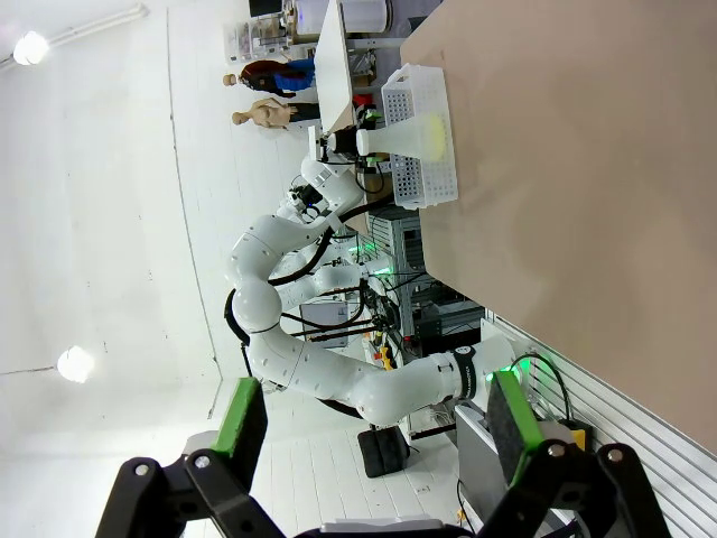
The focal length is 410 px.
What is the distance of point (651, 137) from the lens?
302 mm

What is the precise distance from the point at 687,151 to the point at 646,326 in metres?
0.18

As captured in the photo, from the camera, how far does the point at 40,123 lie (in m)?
3.45

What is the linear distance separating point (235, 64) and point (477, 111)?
14.152 ft

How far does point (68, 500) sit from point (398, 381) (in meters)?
3.38

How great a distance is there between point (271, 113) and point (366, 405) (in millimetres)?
4108

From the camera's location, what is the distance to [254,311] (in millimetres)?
790

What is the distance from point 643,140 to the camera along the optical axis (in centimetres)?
31.3

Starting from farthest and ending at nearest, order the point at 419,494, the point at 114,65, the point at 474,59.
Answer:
the point at 114,65, the point at 419,494, the point at 474,59

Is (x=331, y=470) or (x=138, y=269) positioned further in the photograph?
(x=138, y=269)

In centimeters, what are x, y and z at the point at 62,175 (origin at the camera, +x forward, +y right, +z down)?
(365.6, -339.2, -115.5)

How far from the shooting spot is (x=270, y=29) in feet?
13.05

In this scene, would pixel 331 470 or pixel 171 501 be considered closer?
pixel 171 501

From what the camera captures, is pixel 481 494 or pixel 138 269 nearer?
pixel 481 494

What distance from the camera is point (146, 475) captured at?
8.6cm

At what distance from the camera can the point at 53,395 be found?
3941mm

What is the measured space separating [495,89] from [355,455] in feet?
9.17

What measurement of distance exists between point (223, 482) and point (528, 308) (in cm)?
58.4

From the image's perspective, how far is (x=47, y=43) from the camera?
323.4 centimetres

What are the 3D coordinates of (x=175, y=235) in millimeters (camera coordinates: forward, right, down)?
(4187, -2045, -453)

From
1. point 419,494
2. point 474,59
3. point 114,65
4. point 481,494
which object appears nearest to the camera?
point 474,59

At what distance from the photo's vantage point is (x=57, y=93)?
3.45m

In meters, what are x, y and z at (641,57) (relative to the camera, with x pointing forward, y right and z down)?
(0.282, 0.271, -0.211)
